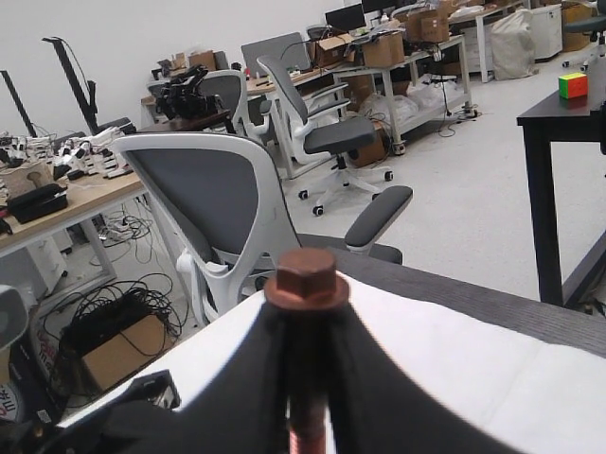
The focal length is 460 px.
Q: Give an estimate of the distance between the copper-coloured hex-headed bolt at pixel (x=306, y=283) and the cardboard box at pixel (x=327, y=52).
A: roughly 3.57 m
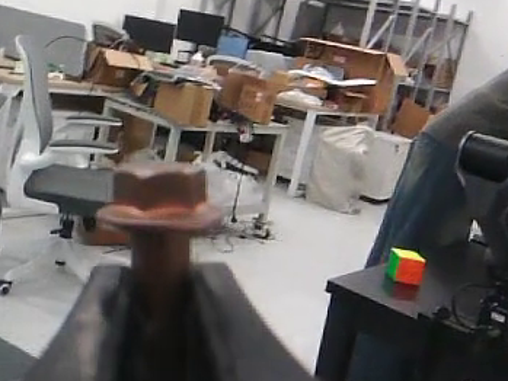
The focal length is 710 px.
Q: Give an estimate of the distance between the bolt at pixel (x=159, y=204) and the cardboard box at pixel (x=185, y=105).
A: roughly 3.30 m
